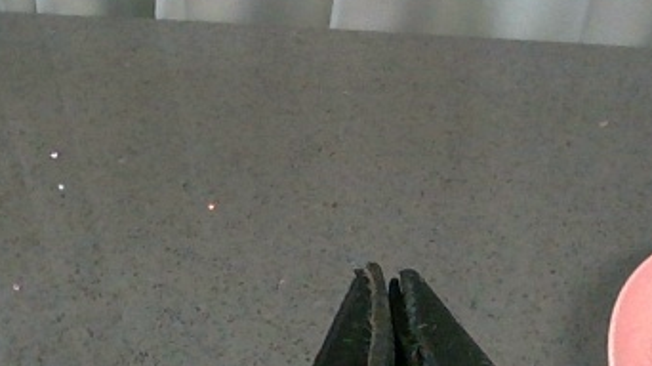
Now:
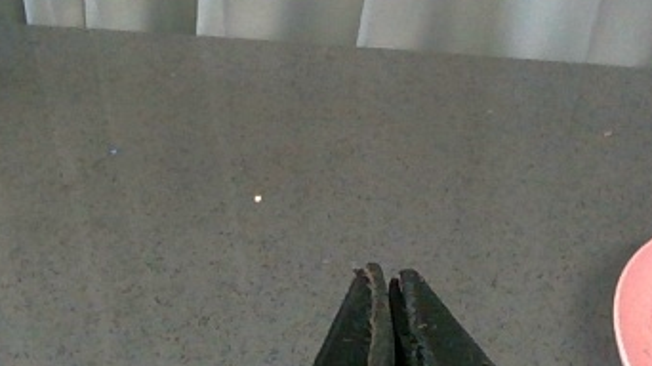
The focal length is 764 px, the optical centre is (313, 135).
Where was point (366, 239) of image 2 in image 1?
[330, 254]
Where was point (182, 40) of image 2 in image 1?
[139, 25]
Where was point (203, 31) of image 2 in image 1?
[162, 14]
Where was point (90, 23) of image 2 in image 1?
[40, 6]
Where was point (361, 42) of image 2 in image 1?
[334, 24]
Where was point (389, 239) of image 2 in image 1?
[356, 253]
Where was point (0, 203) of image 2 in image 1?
out of view
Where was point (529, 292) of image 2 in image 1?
[512, 315]
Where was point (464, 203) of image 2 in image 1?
[442, 208]
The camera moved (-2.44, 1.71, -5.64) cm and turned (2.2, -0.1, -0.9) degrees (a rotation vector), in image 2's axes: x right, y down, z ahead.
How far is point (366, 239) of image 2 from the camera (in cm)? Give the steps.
In image 1: (330, 254)
Lens distortion: small
With the camera's turn undone = (330, 254) rotated by (-2.2, 0.1, 0.9) degrees = (329, 285)
Shift in y = 285 − 239 = 46 px
Pixels from centre = 285 − 135 = 150 px
Depth = (focal length × move down − pixels from centre × move ahead) / shift = (764 × 1.71 − 150 × (-5.64)) / 46 = (1306.44 − (-846)) / 46 = 2152.44 / 46 = 46.8 cm
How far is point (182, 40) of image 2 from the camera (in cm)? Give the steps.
In image 1: (139, 25)
Lens distortion: small
With the camera's turn undone = (139, 25) rotated by (-2.2, 0.1, 0.9) degrees = (143, 52)
Shift in x = 143 − 182 = -39 px
Pixels from centre = 143 − 313 = -170 px
Depth = (focal length × move right − pixels from centre × move ahead) / shift = (764 × (-2.44) − (-170) × (-5.64)) / (-39) = (-1864.16 − 958.8) / (-39) = -2822.96 / (-39) = 72.4 cm
